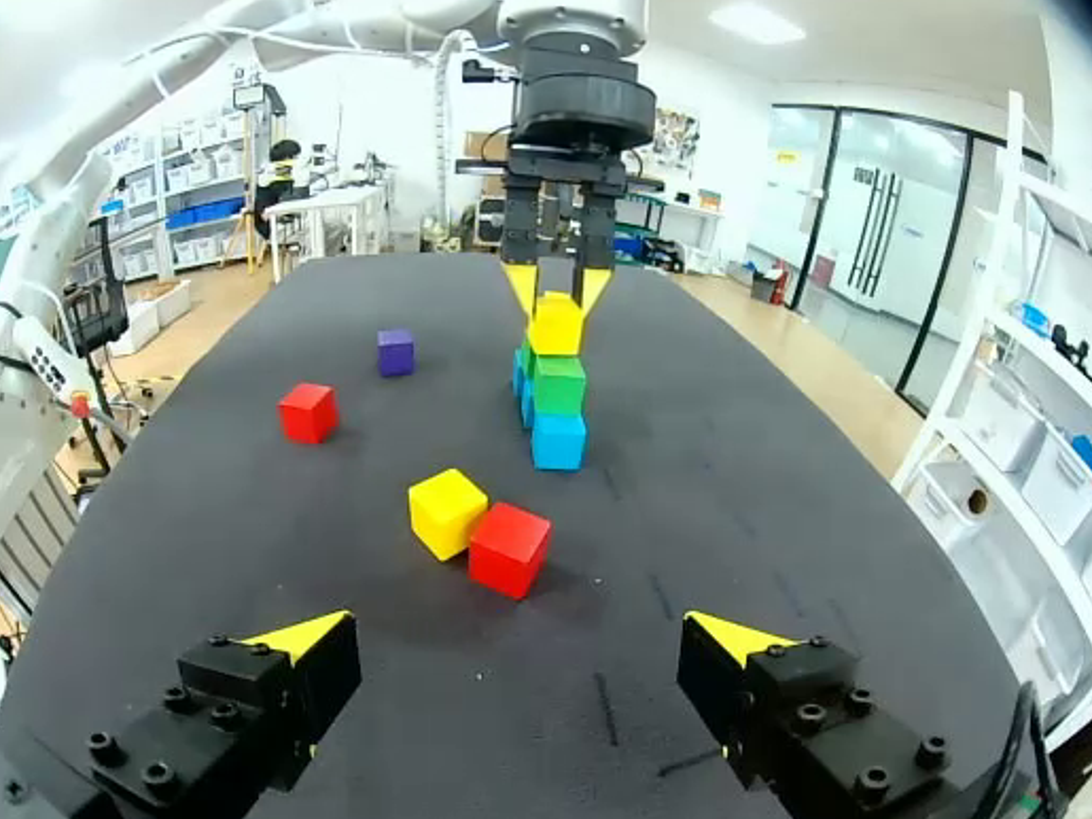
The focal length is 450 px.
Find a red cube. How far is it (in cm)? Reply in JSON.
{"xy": [509, 542], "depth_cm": 20.3}
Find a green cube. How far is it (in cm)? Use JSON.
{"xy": [560, 380], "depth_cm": 27.6}
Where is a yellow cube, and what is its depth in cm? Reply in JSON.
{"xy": [448, 503], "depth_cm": 21.6}
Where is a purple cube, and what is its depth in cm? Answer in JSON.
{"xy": [391, 340], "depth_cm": 35.8}
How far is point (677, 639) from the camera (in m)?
0.202
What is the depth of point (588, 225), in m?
0.263
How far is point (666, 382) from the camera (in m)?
0.420
